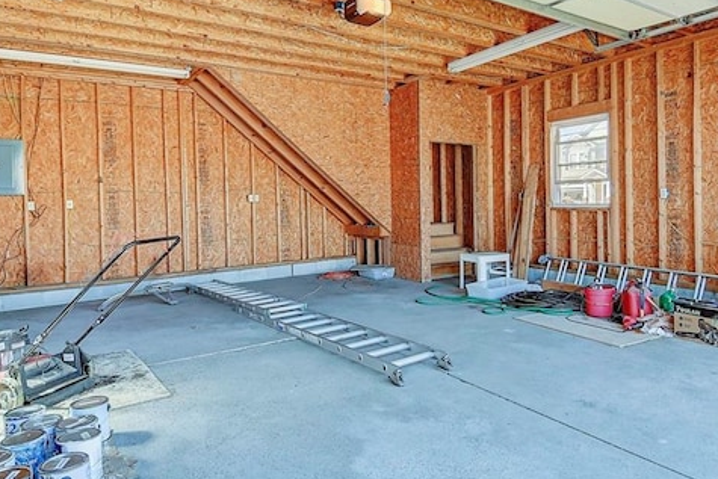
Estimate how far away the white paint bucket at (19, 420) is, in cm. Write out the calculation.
Opposite edges: (3, 427), (46, 408)
Actual size ≈ 22.7 cm
Apparent size = √((46 - 3)² + (427 - 408)²) = 47 px
Focal length ≈ 510 px
Distance = focal length · actual size / apparent size = 510 · 22.7 / 47 = 246.3 cm
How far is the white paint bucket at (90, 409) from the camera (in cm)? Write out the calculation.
Opposite edges: (104, 395), (104, 441)
Actual size ≈ 23.4 cm
Apparent size = 441 - 395 = 46 px
Distance = focal length · actual size / apparent size = 510 · 23.4 / 46 = 259.4 cm
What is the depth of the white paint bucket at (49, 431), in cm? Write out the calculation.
Opposite edges: (45, 412), (45, 457)
Actual size ≈ 21.1 cm
Apparent size = 457 - 412 = 45 px
Distance = focal length · actual size / apparent size = 510 · 21.1 / 45 = 239.1 cm
